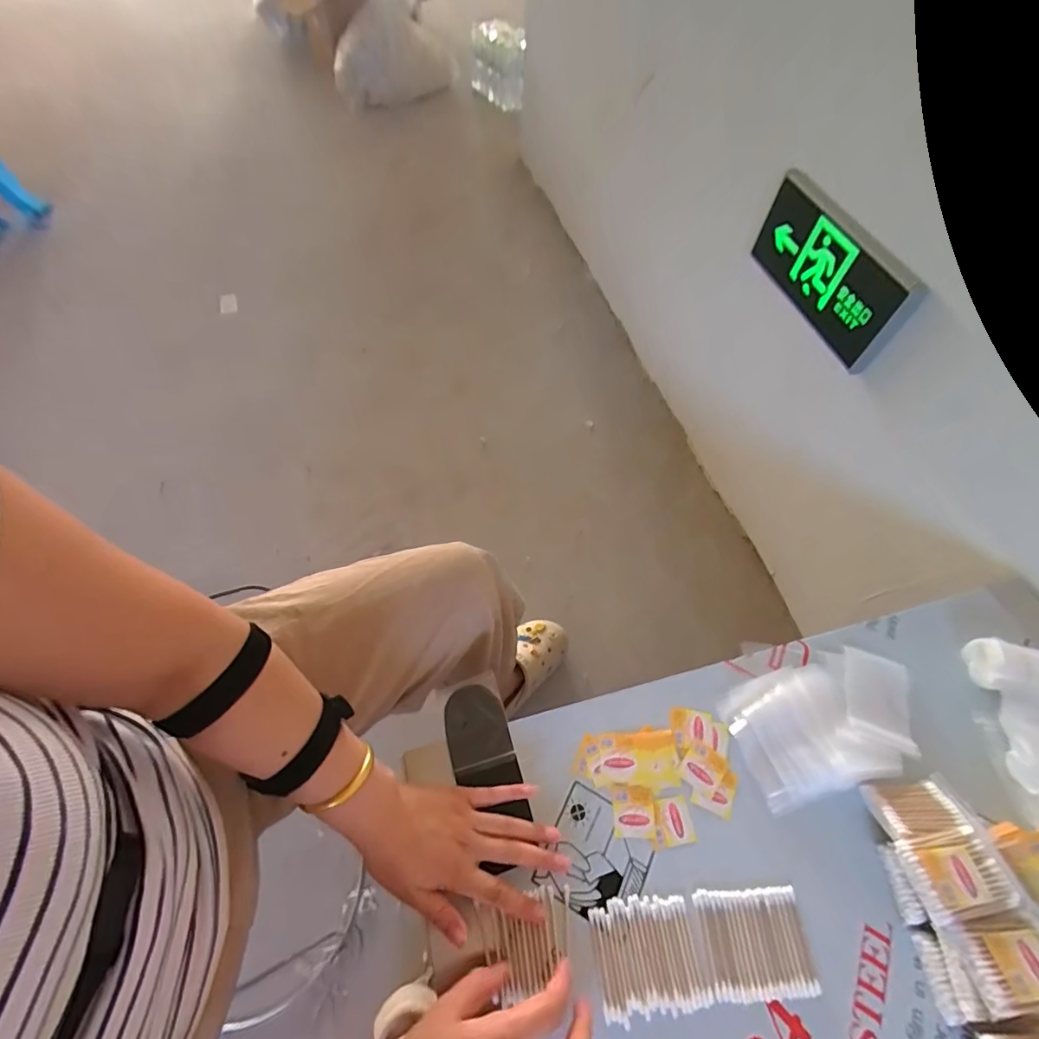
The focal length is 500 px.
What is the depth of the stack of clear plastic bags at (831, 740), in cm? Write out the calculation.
Endpoints: (732, 736), (908, 678)
Actual size ≈ 19.2 cm
Apparent size = √((908 - 732)² + (736 - 678)²) = 185 px
Distance = focal length · actual size / apparent size = 500 · 19.2 / 185 = 51.9 cm
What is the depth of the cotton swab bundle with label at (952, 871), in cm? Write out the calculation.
Endpoints: (893, 842), (1024, 906)
Actual size ≈ 12.2 cm
Apparent size = √((1024 - 893)² + (906 - 842)²) = 146 px
Distance = focal length · actual size / apparent size = 500 · 12.2 / 146 = 41.8 cm
